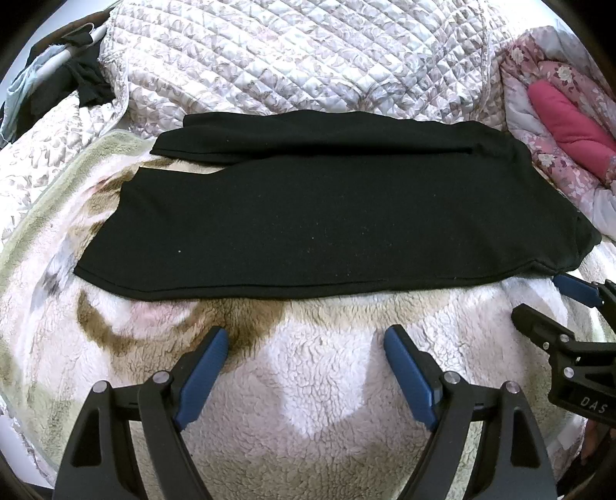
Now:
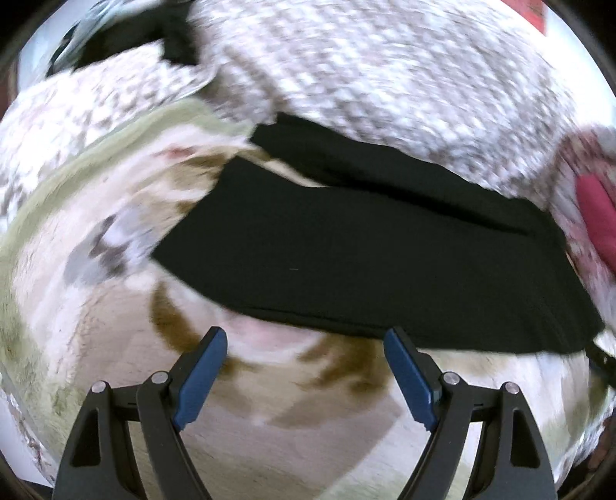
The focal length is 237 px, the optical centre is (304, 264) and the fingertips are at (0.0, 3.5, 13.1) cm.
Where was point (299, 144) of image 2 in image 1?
[198, 138]
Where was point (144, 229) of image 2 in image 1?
[69, 254]
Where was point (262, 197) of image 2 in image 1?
[159, 197]
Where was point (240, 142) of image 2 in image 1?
[145, 155]
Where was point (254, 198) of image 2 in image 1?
[152, 199]
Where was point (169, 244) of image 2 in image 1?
[84, 259]
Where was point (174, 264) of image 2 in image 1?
[89, 274]
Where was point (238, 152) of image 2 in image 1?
[143, 164]
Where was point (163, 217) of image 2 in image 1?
[82, 240]
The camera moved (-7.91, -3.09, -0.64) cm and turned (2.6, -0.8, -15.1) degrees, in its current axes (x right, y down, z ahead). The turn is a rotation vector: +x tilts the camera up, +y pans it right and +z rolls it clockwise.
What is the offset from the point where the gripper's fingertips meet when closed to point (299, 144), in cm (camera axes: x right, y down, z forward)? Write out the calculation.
In image 1: (198, 138)
Lens distortion: too large to triangulate
Estimated depth: about 24.7 cm
Right of the camera: about -0.5 cm
Down from the camera: about -13.7 cm
From the fingertips = (right, down, depth) - fingertips = (-0.5, -13.7, 24.7) - (0.0, 3.5, 13.1) = (-0.5, -17.2, 11.6) cm
If I closed now, would that point be between the fingertips? no
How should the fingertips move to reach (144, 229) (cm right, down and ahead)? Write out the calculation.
In image 1: (69, 254)
Lens distortion: too large to triangulate
Estimated depth: about 14.1 cm
Right of the camera: about -11.5 cm
Down from the camera: about -2.5 cm
From the fingertips = (right, down, depth) - fingertips = (-11.5, -2.5, 14.1) - (0.0, 3.5, 13.1) = (-11.5, -6.0, 1.0) cm
If I closed now, would that point be between the fingertips? no
